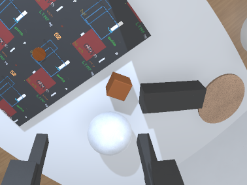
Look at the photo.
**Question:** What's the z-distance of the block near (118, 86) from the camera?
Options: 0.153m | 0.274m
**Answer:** 0.274m

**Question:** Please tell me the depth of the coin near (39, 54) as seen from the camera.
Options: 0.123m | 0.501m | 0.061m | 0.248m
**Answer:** 0.248m

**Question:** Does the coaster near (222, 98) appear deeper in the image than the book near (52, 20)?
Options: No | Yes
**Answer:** Yes

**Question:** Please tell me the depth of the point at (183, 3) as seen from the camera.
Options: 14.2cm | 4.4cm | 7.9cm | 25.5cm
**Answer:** 25.5cm

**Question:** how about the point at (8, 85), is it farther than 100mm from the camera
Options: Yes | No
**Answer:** Yes

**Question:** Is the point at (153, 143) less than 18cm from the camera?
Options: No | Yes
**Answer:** No

